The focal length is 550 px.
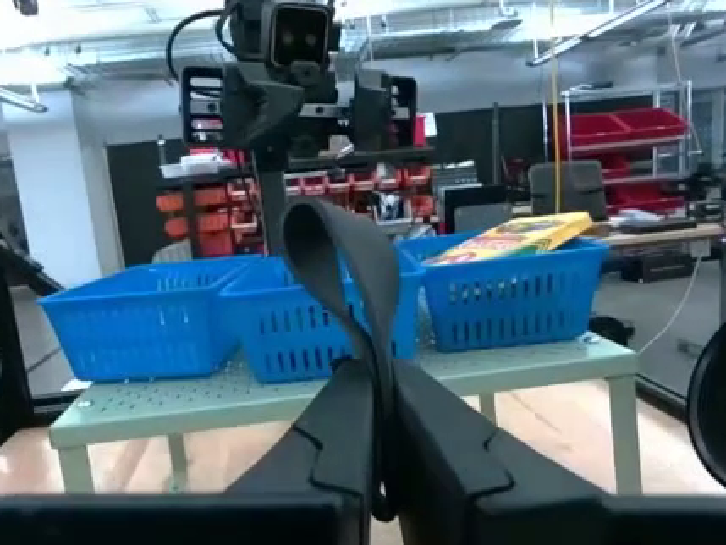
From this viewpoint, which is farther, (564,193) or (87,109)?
(87,109)

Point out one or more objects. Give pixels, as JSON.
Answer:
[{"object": "small black clip", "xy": [329, 251]}]

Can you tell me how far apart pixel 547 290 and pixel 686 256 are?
3.919 m

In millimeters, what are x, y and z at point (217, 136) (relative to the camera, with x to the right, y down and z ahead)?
(-107, -100, 393)

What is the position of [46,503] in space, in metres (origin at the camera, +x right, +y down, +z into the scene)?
(-0.020, 0.015, 0.032)

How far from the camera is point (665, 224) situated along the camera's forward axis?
249.2cm

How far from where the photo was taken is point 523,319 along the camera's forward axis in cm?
33.1

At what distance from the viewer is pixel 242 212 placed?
7.766 ft

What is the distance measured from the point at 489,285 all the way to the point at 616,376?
0.278 feet

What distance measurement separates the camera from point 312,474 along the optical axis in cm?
6.0

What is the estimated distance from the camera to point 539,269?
32.2 cm

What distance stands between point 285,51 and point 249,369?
244 mm

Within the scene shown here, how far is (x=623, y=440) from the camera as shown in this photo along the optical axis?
12.42 inches

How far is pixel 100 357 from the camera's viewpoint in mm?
320

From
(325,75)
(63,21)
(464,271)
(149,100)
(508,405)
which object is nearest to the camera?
(464,271)

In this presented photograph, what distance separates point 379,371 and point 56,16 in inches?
181.99

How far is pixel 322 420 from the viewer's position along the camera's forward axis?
75 millimetres

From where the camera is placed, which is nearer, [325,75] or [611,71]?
[325,75]
